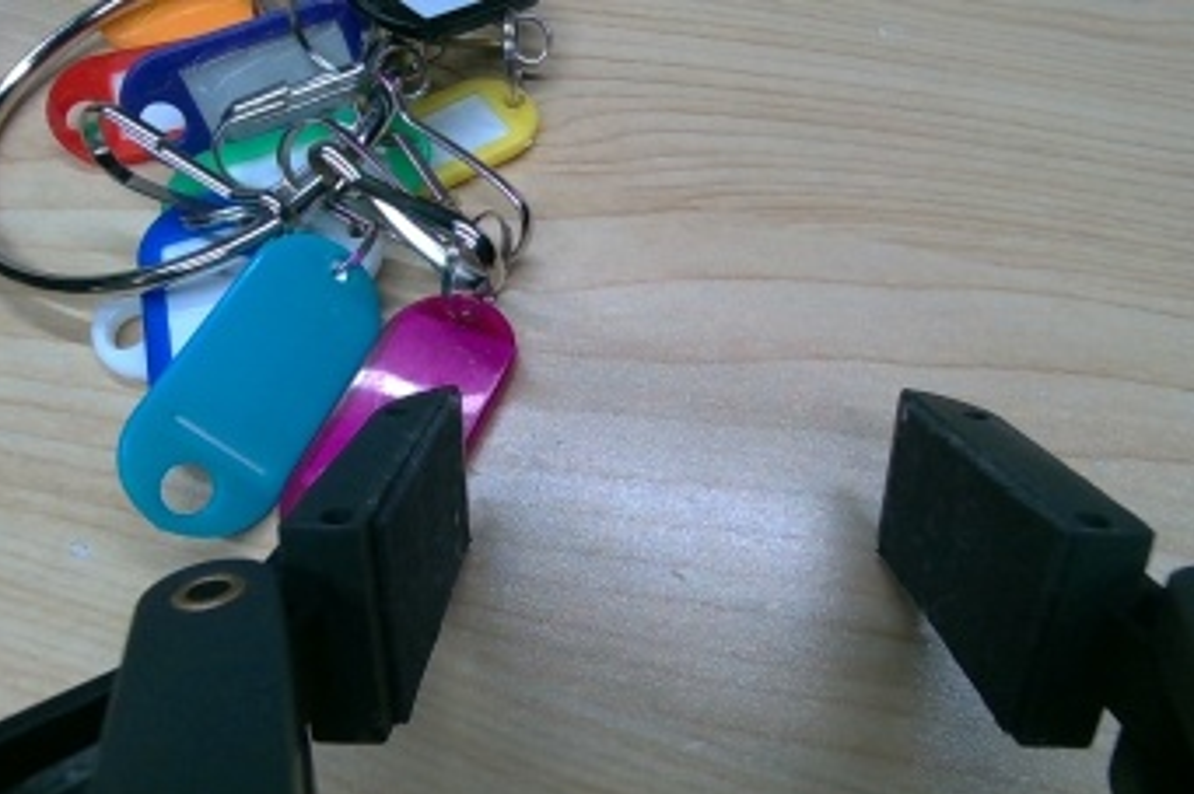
Quick one: depth of the light blue tag near (225, 417) (inches)? Format: JSON
Answer:
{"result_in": 4}
How far back from the lens is the pink tag near (449, 344) (inches)? Format: JSON
Answer:
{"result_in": 5}
Looking at this picture, how long is the light blue tag near (225, 417) (inches)? Format: JSON
Answer:
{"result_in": 2}
